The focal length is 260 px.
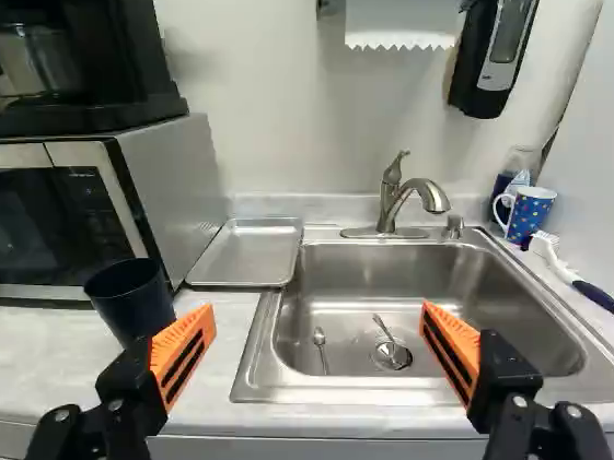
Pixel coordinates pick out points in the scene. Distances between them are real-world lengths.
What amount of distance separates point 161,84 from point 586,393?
0.904 metres

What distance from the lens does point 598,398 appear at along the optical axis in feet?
1.094

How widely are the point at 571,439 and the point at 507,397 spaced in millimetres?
22

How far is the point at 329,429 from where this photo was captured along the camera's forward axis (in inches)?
13.21

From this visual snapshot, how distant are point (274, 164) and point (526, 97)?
70.9cm

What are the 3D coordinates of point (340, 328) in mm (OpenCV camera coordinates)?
(97, 282, 722)

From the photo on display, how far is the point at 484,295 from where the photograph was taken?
69.5 cm

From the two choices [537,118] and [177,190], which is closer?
[177,190]

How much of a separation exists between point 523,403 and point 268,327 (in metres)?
0.428

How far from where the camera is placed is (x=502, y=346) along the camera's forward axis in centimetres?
11.6

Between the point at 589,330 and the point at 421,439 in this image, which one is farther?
the point at 589,330

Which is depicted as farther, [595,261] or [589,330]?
[595,261]

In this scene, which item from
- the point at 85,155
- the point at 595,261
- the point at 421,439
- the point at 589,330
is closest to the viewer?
the point at 421,439

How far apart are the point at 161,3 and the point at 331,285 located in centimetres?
81.9

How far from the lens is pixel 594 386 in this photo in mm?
349

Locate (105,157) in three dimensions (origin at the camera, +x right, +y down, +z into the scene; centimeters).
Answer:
(-27.5, -9.8, 37.2)

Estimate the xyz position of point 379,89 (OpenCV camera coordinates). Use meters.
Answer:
(0.189, -0.366, 0.705)

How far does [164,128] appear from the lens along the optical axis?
1.650 ft

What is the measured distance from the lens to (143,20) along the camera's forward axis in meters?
0.494

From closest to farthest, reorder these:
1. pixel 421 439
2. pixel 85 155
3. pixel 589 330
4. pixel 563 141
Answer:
pixel 421 439, pixel 85 155, pixel 589 330, pixel 563 141

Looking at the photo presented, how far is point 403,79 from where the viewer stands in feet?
2.268

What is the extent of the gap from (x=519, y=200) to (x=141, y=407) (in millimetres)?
852

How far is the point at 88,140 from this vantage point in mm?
367
